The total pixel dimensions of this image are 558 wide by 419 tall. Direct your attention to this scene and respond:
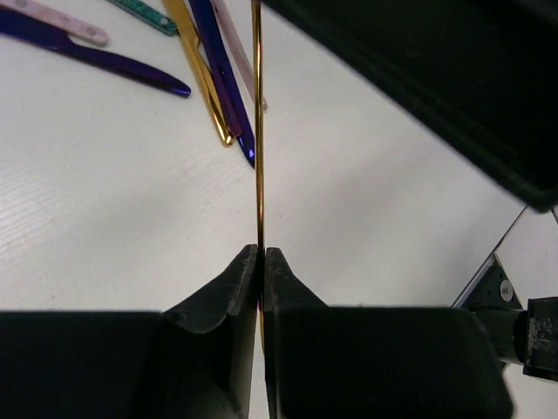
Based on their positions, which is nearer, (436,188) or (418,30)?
(418,30)

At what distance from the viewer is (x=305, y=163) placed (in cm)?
34.9

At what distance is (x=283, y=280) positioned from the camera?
0.102m

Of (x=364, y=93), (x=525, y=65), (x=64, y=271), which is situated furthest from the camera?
(x=364, y=93)

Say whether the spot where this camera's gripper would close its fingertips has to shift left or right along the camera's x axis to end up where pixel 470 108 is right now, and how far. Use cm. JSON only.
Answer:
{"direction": "right", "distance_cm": 4.5}

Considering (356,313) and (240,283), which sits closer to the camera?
(356,313)

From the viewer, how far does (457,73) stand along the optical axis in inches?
2.65

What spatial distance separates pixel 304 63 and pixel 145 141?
194 mm

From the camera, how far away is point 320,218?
1.142 ft

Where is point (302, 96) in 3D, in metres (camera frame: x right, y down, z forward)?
(0.028, -0.124, 0.358)

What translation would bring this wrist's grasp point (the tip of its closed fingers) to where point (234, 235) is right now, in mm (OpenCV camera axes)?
(-31, 1, 153)

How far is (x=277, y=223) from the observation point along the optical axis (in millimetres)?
324

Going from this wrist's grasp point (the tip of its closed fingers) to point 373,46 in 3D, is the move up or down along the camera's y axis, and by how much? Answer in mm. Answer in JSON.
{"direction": "up", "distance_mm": 52}

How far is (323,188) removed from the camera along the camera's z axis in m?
0.356

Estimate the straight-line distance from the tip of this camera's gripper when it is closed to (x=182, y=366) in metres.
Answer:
0.099

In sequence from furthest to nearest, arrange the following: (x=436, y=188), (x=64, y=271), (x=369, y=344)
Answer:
(x=436, y=188) > (x=64, y=271) > (x=369, y=344)

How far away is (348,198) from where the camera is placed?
0.368m

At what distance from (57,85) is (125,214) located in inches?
4.26

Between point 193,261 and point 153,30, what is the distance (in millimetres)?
201

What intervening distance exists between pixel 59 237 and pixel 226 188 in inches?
5.24

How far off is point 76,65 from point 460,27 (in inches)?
11.16

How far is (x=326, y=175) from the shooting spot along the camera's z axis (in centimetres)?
35.9

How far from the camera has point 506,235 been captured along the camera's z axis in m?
0.498

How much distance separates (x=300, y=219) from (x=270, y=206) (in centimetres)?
3.4

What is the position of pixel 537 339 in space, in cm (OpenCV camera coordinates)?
(26.6, 12.6, 34.2)

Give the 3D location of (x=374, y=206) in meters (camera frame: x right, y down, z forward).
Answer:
(0.111, -0.009, 0.385)

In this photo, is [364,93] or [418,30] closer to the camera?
[418,30]
